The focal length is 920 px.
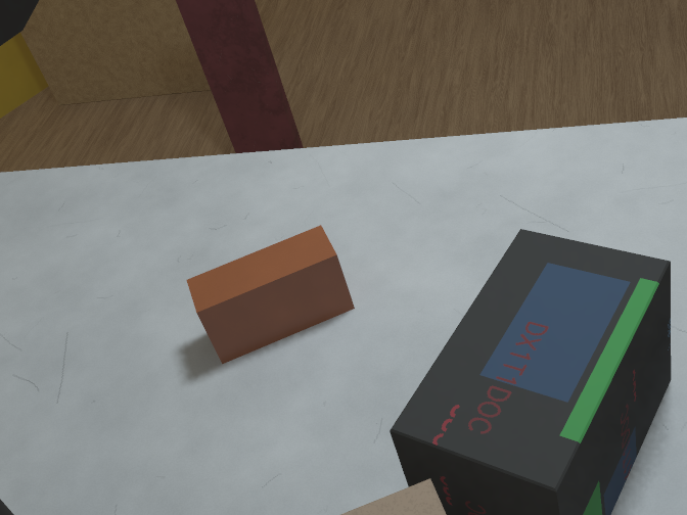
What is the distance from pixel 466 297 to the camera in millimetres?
514

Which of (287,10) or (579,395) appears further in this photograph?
(287,10)

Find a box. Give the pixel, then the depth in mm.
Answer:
[544, 383], 357 mm

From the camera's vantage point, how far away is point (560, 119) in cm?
208.1

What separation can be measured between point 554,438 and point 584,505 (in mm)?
39

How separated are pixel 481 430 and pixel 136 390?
0.243m

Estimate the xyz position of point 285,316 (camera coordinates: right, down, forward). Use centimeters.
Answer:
(-3.2, 3.3, 51.6)

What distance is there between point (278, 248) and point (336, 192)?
108 mm

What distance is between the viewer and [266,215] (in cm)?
61.4

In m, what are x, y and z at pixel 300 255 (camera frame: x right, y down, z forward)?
(-0.024, -0.001, 0.508)

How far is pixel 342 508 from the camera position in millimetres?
434

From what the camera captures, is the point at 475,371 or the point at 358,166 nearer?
the point at 475,371

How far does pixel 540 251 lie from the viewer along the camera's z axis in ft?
1.346

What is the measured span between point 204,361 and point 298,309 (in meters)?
0.062

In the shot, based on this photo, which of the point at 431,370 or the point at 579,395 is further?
the point at 431,370

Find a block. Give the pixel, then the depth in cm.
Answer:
[271,293], 50.3 cm

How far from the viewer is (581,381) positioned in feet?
1.159

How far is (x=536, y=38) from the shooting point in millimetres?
2355

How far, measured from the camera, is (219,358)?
519 millimetres
